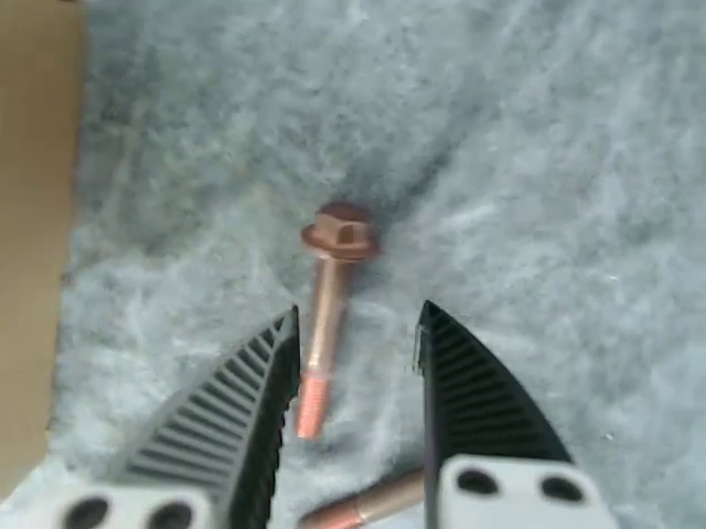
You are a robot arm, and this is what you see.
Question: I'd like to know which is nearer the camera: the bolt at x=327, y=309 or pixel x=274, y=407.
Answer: pixel x=274, y=407

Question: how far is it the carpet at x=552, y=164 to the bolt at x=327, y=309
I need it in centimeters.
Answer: 7.2

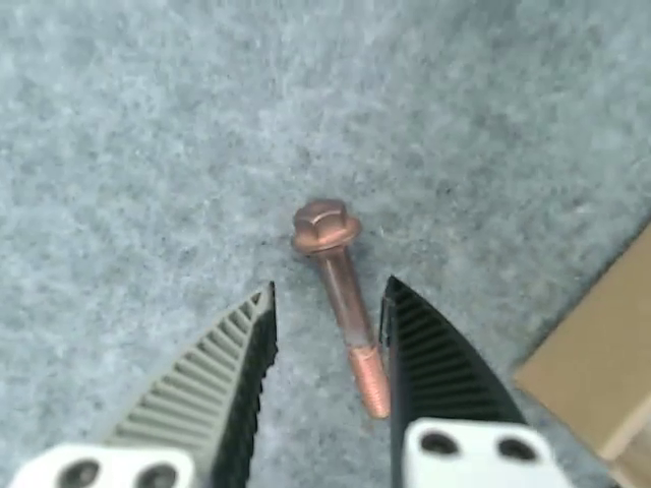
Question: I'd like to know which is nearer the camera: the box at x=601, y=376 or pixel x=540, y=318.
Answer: box at x=601, y=376

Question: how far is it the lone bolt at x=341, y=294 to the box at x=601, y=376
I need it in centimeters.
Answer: 7.6

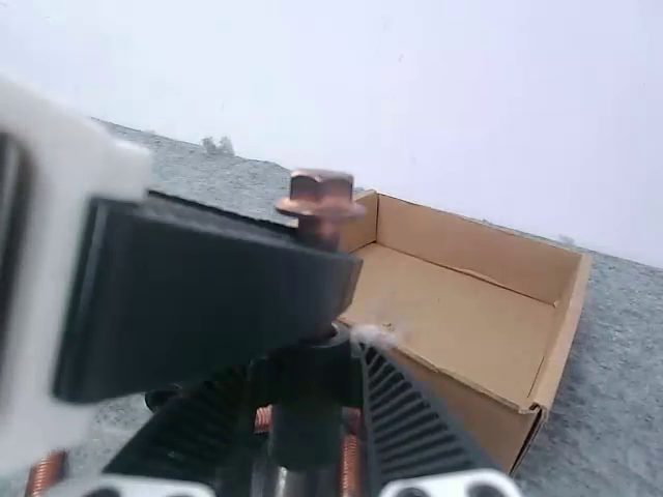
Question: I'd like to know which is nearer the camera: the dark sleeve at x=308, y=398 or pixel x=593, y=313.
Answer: dark sleeve at x=308, y=398

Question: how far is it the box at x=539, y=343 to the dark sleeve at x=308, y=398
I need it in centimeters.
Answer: 19.2

